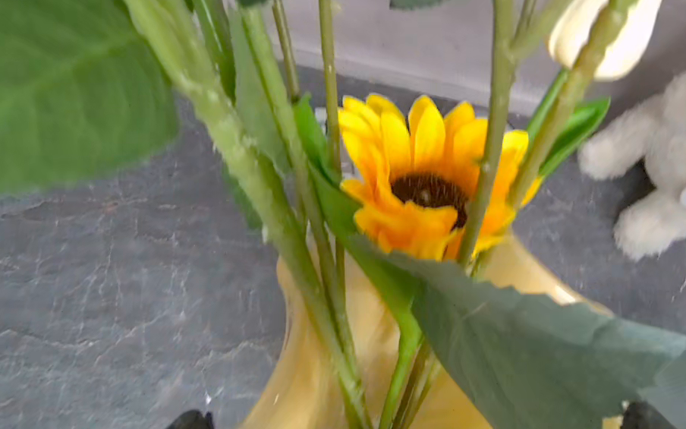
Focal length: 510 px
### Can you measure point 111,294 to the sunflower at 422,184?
Roughly 31.2 centimeters

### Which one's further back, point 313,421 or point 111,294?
Point 111,294

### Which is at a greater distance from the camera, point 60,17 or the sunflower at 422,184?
The sunflower at 422,184

